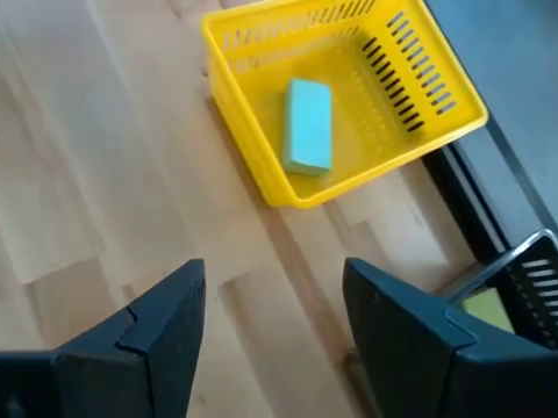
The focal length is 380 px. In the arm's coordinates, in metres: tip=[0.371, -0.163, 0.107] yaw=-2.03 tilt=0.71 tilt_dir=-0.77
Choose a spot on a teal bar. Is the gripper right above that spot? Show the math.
Teal bar: at (307, 125)
Where the gripper would land: (209, 302)
Gap right in the picture ≈ 0.057 m
Gap up in the picture ≈ 0.111 m
Picture right, in the arm's axes = (cos(yaw), sin(yaw)) = (cos(-2.03), sin(-2.03)) = (-0.443, -0.896)
Picture up, in the arm's axes = (-sin(yaw), cos(yaw)) = (0.896, -0.443)
Move = gap right * picture right + gap up * picture up = 0.057 * (-0.443, -0.896) + 0.111 * (0.896, -0.443) = (0.074, -0.100) m
Goal = tip + move = (0.371, -0.163) + (0.074, -0.100) = (0.445, -0.263) m
Length of the move = sqrt(0.074^2 + (-0.100)^2) = 0.124 m
Lined up (within 0.02 m)? 0.124 >= 0.02, so no
